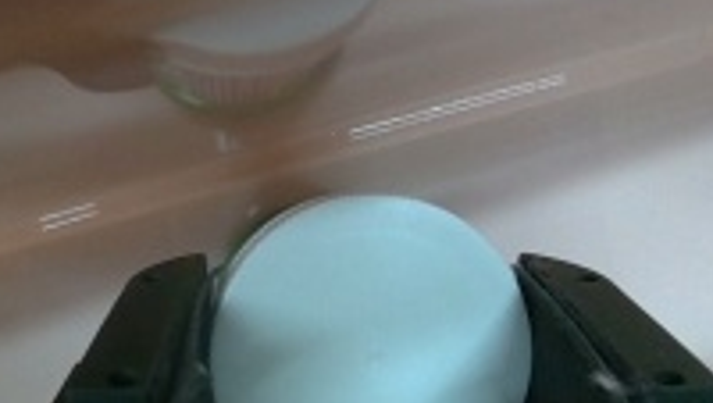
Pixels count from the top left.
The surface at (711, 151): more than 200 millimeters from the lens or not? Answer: No
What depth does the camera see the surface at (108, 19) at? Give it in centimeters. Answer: Approx. 13.7 centimeters
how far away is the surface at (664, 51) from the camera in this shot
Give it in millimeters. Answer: Approx. 161 millimeters
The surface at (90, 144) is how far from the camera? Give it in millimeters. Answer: Approx. 141 millimeters
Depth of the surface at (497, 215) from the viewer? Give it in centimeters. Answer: Approx. 15.6 centimeters
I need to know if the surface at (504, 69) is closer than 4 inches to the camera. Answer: No
